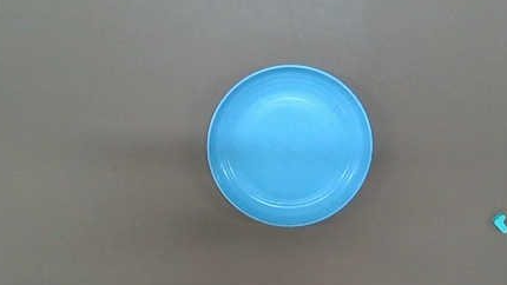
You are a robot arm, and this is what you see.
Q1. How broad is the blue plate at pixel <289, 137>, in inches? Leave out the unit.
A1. 7.7

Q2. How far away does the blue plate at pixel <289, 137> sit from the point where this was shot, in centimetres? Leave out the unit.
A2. 56.2

